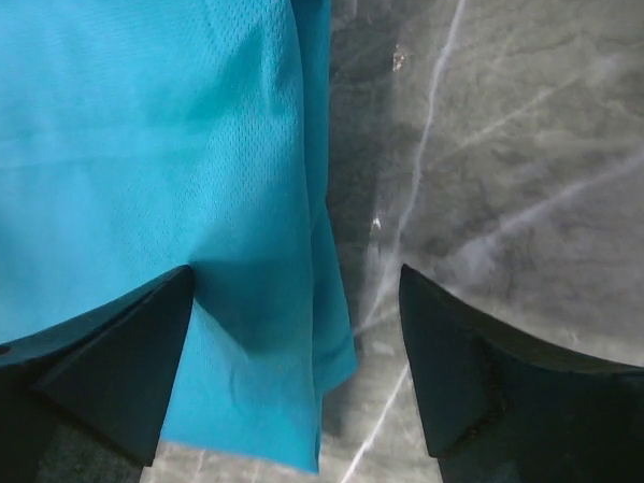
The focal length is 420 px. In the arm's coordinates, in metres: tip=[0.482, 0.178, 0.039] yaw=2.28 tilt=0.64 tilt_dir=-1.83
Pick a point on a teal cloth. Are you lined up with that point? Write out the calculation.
Teal cloth: at (143, 109)
Going straight down, the gripper lands at: (293, 277)
Gap right in the picture ≈ -0.038 m
Gap up in the picture ≈ 0.059 m
Picture right, in the arm's axes = (cos(yaw), sin(yaw)) = (cos(2.28), sin(2.28)) = (-0.651, 0.759)
Picture up, in the arm's axes = (-sin(yaw), cos(yaw)) = (-0.759, -0.651)
Move = gap right × picture right + gap up × picture up = -0.038 × (-0.651, 0.759) + 0.059 × (-0.759, -0.651) = (-0.020, -0.067) m
Goal = tip + move = (0.482, 0.178) + (-0.020, -0.067) = (0.462, 0.111) m
Length of the move = √((-0.020)² + (-0.067)²) = 0.070 m
Lined up (within 0.02 m)? 0.070 ≥ 0.02, so no
